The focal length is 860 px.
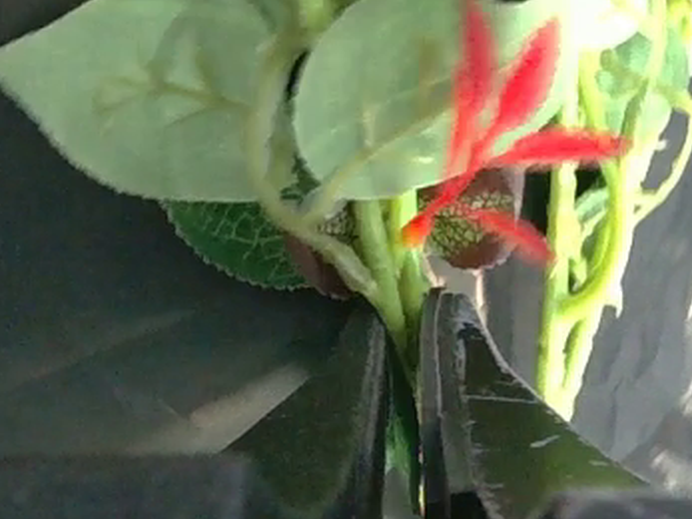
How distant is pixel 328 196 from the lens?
4.75 inches

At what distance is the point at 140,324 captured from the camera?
0.434 feet

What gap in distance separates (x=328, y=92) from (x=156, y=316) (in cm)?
4.4

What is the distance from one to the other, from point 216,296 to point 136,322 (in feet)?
0.042

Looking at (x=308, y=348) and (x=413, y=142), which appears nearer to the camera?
(x=413, y=142)

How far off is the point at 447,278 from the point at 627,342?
0.066m

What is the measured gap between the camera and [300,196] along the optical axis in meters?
0.124

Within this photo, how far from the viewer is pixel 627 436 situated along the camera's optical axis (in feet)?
0.662

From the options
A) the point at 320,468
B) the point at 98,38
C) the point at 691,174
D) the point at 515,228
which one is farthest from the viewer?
the point at 691,174

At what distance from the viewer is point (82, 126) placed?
4.52 inches

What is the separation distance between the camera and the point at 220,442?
0.298 feet

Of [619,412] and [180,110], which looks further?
[619,412]

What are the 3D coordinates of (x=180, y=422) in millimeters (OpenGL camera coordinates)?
(-26, -26, -142)

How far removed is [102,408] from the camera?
13.4 cm

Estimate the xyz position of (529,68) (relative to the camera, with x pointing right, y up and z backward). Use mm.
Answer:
(26, 27, -117)

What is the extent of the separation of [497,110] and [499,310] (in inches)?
2.05

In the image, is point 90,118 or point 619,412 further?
point 619,412

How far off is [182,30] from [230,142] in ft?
0.053

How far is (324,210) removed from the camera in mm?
123

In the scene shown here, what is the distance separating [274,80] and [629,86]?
0.065 metres

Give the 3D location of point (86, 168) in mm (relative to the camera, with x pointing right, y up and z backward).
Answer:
(-34, 12, -117)

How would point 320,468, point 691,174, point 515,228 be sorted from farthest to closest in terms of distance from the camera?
point 691,174
point 515,228
point 320,468

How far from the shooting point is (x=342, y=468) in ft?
0.269
